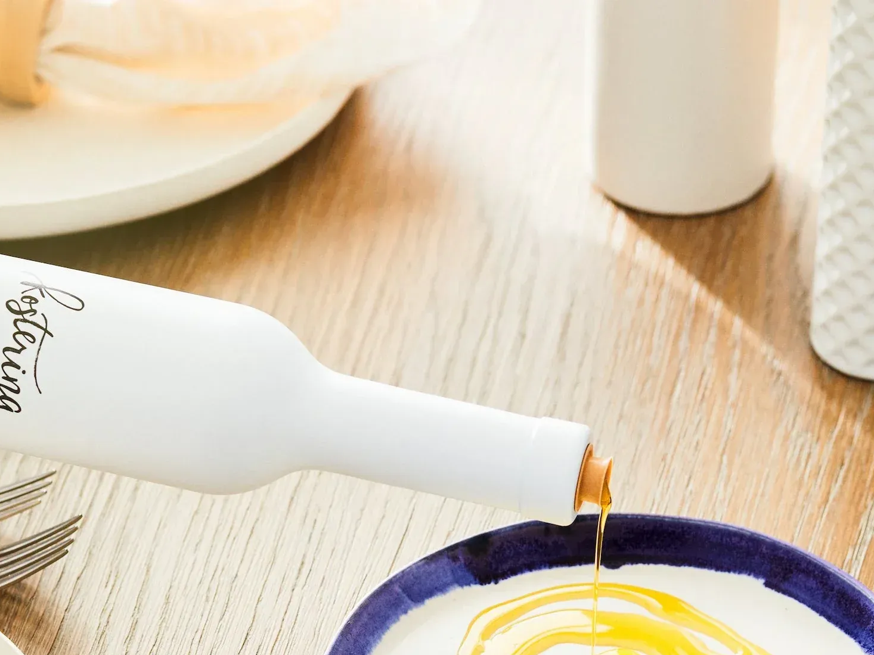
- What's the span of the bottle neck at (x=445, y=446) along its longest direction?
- 8.0 cm.
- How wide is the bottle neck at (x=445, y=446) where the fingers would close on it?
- 2.7 cm.
